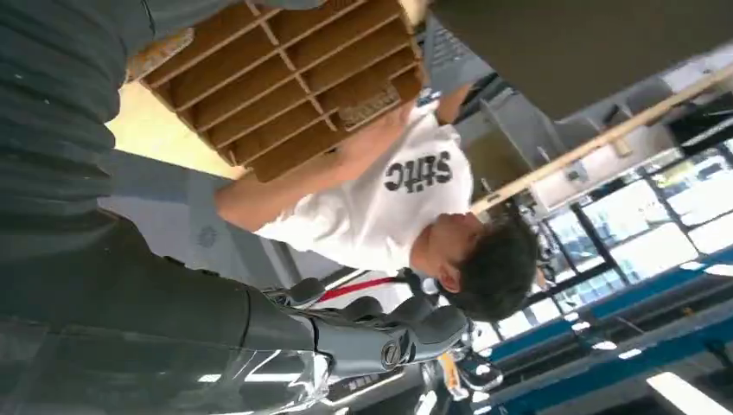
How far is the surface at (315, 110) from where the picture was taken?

0.354 m.

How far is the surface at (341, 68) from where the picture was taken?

0.329 m.

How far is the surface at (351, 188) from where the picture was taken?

0.800 m.

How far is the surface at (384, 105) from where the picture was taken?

0.347 m.

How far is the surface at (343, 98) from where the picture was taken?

0.350 m.

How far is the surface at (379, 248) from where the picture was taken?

0.807 m.

